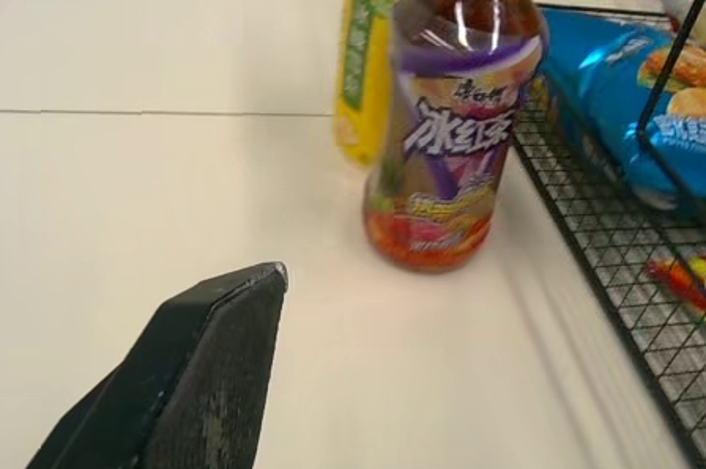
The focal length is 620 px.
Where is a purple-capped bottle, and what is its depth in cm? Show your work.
Position in the image: (454, 82)
Edge pixels: (391, 71), (520, 91)
Apparent size = √((520 − 391)² + (91 − 71)²) = 131 px
Real size ≈ 4.8 cm
Depth = focal length × real size ÷ apparent size = 620 × 4.8 ÷ 131 = 22.7 cm
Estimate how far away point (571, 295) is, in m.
0.292
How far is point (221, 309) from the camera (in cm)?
7.6
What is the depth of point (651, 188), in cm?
26.4
